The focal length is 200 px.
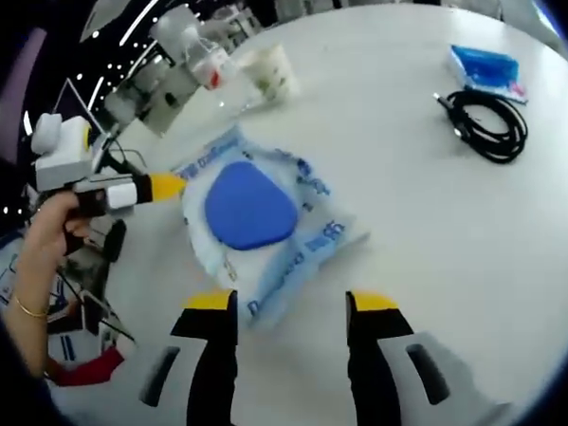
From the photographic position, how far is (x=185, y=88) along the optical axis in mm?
3282

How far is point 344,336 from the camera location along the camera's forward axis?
0.368 feet

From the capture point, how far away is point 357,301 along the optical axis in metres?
0.09

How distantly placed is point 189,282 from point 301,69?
0.36 metres

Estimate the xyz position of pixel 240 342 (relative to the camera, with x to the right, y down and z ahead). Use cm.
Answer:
(-3.7, 10.8, 13.9)

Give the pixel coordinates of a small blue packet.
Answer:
(485, 68)

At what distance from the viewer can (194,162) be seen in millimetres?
211

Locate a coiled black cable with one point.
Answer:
(485, 123)

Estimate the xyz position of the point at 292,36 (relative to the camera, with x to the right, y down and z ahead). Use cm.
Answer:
(2.1, -53.1, 43.3)

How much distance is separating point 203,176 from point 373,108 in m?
0.20

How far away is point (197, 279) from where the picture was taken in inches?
7.37

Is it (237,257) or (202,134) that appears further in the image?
(202,134)

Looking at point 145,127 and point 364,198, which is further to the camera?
point 145,127

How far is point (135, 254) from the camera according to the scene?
273mm

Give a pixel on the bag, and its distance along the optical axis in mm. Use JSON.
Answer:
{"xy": [305, 242], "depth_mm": 141}

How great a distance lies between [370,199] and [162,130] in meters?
4.32

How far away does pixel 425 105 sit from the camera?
153mm

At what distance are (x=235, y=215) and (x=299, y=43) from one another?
0.48m

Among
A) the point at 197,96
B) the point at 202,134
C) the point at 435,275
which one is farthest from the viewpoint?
the point at 197,96

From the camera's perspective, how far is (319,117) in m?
0.21
